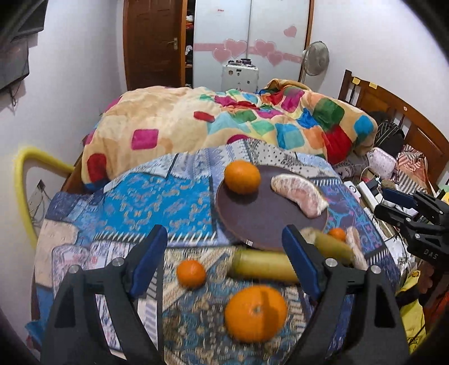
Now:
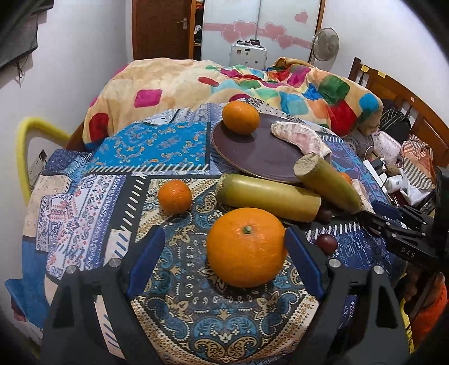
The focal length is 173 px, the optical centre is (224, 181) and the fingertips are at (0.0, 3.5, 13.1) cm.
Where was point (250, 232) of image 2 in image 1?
[259, 312]
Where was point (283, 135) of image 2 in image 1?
[282, 191]
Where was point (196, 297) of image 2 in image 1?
[219, 348]
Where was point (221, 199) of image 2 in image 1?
[232, 273]
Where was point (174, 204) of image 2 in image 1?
[191, 280]
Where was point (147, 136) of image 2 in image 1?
[151, 199]
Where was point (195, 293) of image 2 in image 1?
[218, 345]
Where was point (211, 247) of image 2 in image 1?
[228, 321]
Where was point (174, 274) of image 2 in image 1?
[200, 333]
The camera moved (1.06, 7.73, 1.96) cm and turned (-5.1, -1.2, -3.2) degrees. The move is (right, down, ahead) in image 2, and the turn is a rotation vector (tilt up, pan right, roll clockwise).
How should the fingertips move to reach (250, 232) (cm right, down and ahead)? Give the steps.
Same point in image 1: (259, 312)
Lens distortion: too large to triangulate
Estimated depth ≈ 11.7 cm
Right of the camera ≈ 1.8 cm
Down from the camera ≈ 3.6 cm
From the fingertips = (right, down, depth) - fingertips = (1.8, 3.6, 11.7) - (0.0, 3.5, 13.1) = (1.8, 0.1, -1.4) cm
Between the fingers? yes
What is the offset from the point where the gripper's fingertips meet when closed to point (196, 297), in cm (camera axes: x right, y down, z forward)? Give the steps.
Same point in image 1: (219, 348)
Lens distortion: too large to triangulate
Estimated depth ≈ 12.2 cm
Right of the camera ≈ -2.4 cm
Down from the camera ≈ 10.0 cm
From the fingertips = (right, down, depth) - fingertips = (-2.4, 10.0, 12.2) - (0.0, 3.5, 13.1) = (-2.4, 6.5, -0.9) cm
Between the fingers? no
